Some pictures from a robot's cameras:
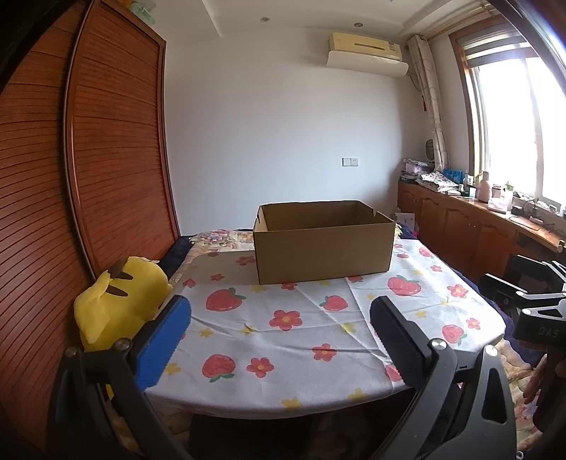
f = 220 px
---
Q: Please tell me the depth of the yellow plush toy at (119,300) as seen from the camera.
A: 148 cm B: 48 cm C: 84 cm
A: B
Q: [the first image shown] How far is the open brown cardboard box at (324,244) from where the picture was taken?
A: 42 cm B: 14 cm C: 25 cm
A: A
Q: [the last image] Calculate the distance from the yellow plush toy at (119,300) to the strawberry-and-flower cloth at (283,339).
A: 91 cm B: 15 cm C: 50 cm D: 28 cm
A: C
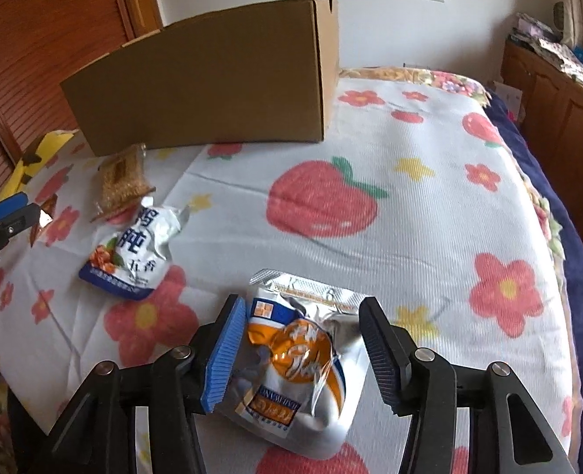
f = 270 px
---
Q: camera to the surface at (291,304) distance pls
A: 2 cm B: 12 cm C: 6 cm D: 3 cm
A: B
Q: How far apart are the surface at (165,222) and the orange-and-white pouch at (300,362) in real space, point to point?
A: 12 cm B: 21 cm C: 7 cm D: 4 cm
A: A
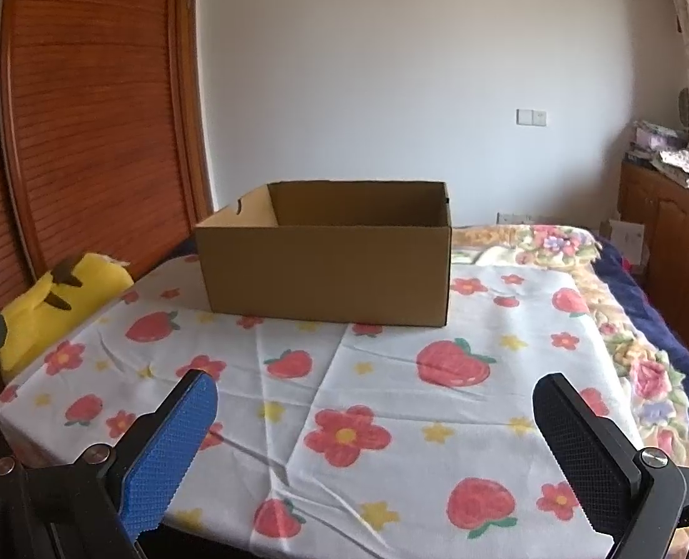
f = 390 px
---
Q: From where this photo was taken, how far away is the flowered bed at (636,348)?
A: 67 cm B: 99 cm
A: A
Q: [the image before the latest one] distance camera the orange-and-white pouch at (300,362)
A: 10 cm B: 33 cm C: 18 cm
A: A
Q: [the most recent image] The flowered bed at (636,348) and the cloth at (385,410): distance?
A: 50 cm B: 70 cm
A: B
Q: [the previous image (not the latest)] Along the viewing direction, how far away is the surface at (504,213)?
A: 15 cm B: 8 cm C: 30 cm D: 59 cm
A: A
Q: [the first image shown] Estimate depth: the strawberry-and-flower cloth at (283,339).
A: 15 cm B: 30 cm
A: B
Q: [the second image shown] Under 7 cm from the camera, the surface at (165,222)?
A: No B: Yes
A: A
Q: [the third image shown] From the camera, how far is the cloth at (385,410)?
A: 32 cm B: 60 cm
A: A
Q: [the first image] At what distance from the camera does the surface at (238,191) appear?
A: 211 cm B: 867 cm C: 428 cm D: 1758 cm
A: A
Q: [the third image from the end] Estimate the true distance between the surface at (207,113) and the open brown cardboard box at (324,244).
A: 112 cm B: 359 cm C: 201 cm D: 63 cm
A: C
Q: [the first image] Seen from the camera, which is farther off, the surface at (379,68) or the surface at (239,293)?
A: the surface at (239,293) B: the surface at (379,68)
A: B
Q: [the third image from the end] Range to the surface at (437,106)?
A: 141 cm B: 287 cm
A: A
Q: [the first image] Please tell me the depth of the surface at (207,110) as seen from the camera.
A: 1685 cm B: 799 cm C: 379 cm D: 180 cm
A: D
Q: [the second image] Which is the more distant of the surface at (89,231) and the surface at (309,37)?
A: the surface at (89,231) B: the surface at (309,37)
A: A
